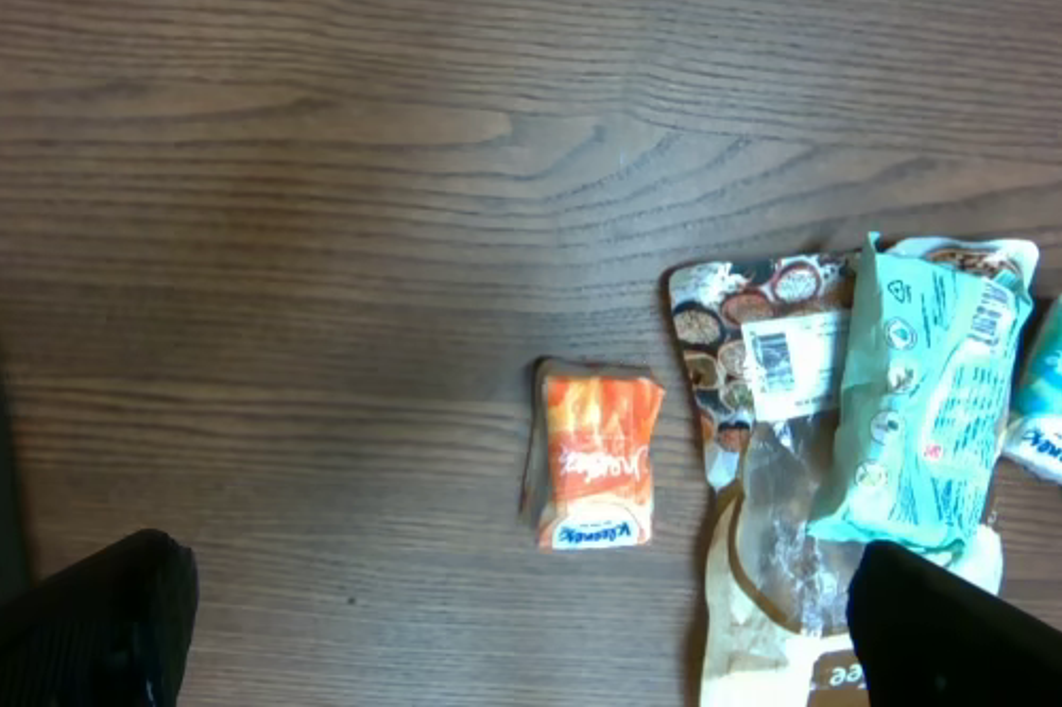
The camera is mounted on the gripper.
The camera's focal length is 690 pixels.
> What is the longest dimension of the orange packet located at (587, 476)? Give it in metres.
Approximately 0.075 metres.
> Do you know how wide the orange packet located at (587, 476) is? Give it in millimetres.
Something like 49 millimetres.
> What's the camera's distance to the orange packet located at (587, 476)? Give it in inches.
Estimated at 10.8 inches.
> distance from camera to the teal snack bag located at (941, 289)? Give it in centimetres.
26.4 centimetres.
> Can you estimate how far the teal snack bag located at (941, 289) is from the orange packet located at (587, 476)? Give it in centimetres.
About 15.5 centimetres apart.
